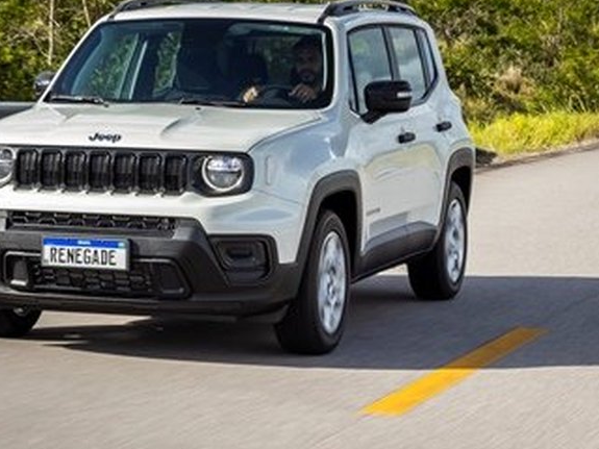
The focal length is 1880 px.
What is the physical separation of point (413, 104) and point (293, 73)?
1.32 metres

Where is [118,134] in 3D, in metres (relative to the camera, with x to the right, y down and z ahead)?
(-0.81, -0.40, 8.42)

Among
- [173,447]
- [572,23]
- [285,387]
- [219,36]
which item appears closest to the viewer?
[173,447]

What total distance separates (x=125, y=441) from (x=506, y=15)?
43.8 metres

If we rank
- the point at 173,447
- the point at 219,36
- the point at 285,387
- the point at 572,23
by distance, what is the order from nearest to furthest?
the point at 173,447 → the point at 285,387 → the point at 219,36 → the point at 572,23

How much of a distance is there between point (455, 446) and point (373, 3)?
415 cm

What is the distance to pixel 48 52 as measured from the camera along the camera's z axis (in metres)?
27.8

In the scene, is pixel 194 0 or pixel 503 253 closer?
pixel 194 0

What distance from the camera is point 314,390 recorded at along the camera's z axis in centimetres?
795

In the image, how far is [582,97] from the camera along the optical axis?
41.4m

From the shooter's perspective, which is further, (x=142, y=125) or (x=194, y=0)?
(x=194, y=0)

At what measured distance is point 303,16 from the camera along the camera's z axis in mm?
9688

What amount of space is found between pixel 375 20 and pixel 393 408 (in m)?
3.40

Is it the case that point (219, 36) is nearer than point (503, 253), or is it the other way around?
point (219, 36)

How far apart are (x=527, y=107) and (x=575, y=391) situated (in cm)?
3154

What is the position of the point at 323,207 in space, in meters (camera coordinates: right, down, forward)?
(0.11, -0.08, 8.92)

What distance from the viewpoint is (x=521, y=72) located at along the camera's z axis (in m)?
47.4

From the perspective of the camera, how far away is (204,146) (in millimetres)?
8302

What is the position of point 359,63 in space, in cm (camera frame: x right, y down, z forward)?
(32, -85, 988)

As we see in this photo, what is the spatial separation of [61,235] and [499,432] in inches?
90.3

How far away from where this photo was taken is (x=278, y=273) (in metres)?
8.36

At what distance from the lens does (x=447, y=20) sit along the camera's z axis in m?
48.7

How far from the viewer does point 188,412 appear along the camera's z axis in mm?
7372
